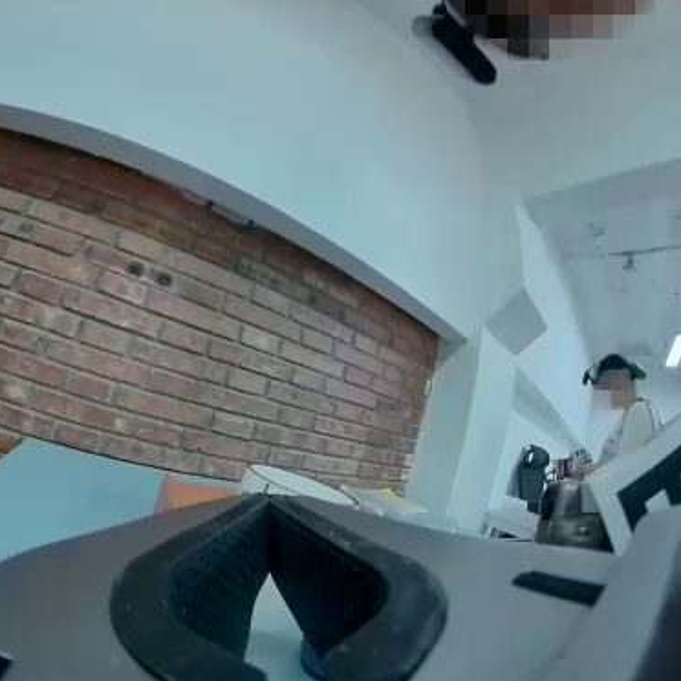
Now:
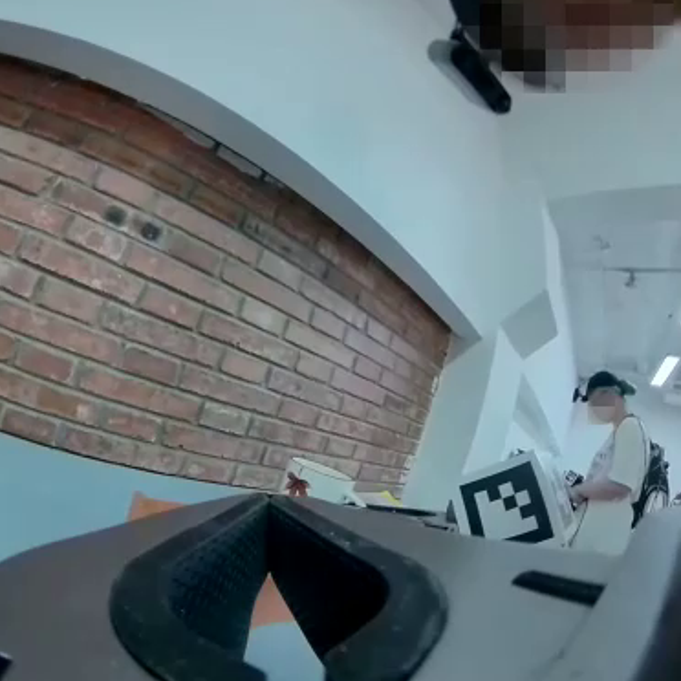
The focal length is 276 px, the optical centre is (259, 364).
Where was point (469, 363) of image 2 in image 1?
[458, 364]
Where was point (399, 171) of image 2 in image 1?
[369, 203]
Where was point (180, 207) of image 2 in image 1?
[185, 257]
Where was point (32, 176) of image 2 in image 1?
[65, 240]
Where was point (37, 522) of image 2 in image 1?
[91, 502]
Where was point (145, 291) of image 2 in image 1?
[164, 327]
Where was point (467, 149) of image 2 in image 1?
[440, 165]
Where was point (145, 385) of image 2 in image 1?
[167, 401]
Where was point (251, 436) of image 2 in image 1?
[257, 440]
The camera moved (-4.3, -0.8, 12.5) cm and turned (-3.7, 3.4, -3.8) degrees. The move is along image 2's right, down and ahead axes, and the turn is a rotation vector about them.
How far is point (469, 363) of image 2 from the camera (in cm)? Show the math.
Same point in image 1: (458, 364)
Lens distortion: too large to triangulate
Depth by eye ≈ 85.6 cm
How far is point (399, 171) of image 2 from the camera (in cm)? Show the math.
Same point in image 1: (369, 203)
Lens distortion: too large to triangulate
Depth by eye ≈ 56.0 cm
